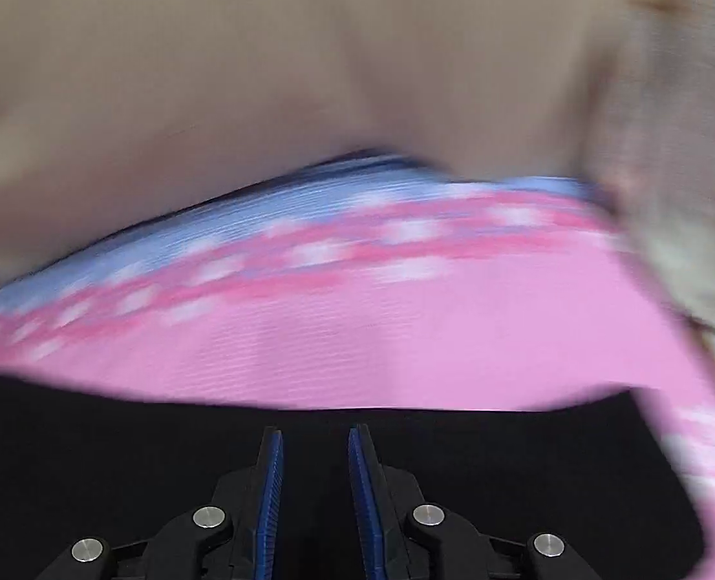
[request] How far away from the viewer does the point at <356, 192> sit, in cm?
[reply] Approx. 43.6 cm
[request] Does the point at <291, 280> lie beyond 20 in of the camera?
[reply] No
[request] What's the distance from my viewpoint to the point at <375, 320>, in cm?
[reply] Approx. 29.4 cm
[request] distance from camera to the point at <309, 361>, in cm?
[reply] Approx. 27.2 cm
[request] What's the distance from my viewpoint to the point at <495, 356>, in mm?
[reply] Approx. 252 mm
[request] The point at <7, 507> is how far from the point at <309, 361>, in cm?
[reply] Approx. 27.4 cm
